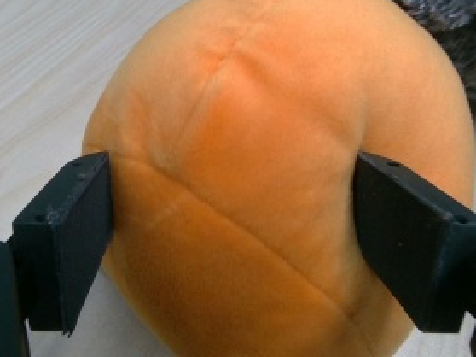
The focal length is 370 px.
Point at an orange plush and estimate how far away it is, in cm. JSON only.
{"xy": [287, 76], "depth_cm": 8.5}
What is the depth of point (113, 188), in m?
0.096
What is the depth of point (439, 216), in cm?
6.5
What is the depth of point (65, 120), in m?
0.207
